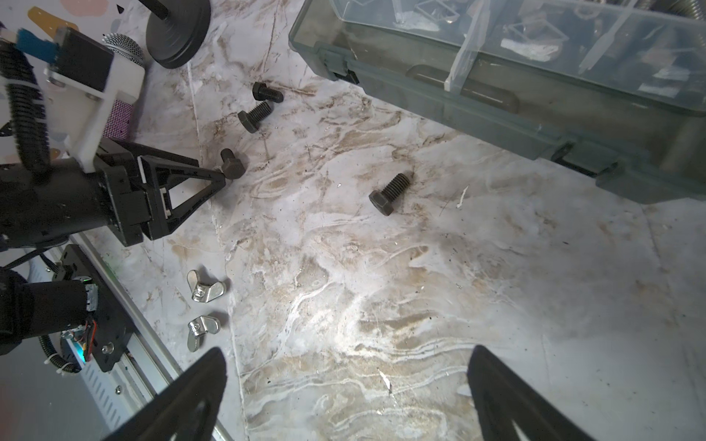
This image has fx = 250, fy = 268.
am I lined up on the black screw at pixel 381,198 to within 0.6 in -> no
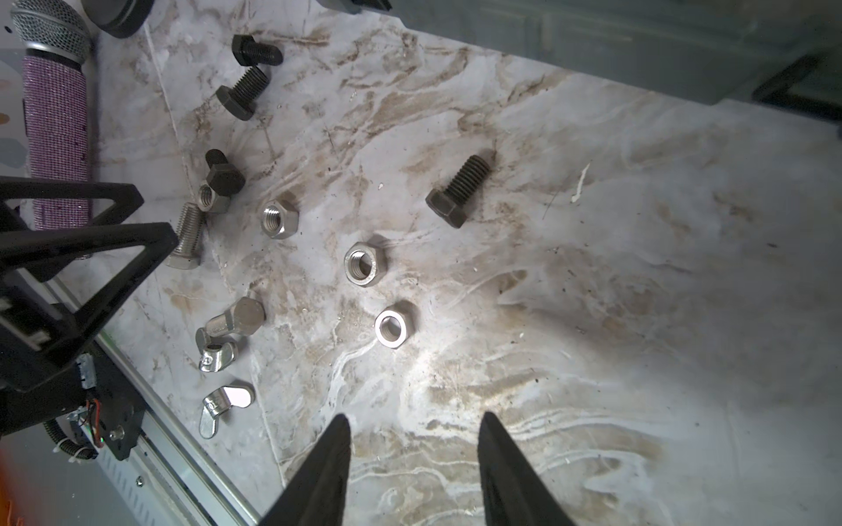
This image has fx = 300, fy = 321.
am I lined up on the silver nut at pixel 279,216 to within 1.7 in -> no
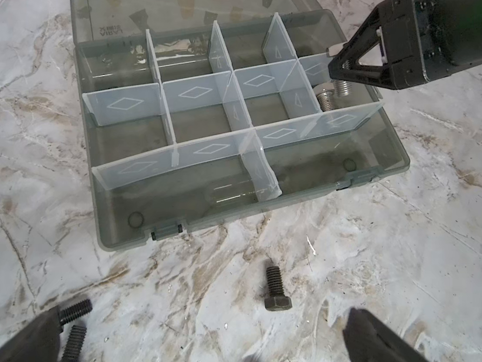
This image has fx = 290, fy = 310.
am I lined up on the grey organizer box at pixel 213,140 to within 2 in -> yes
